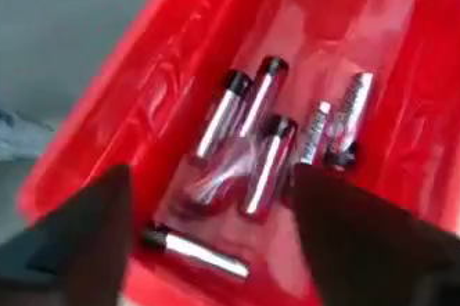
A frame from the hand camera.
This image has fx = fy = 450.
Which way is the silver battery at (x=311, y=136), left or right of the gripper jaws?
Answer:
right
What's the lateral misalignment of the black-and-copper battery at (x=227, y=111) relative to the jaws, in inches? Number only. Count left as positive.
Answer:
-0.5
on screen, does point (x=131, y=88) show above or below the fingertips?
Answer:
Above.
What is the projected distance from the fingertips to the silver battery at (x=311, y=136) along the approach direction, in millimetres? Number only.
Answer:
95
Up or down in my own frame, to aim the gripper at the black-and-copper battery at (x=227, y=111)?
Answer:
down
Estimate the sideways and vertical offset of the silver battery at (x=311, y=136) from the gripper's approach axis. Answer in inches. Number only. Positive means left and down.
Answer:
(-2.0, 1.2)
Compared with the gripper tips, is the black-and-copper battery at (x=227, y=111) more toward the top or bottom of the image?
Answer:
Top.
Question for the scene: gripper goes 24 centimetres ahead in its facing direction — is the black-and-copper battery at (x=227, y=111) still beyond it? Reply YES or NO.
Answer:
NO.
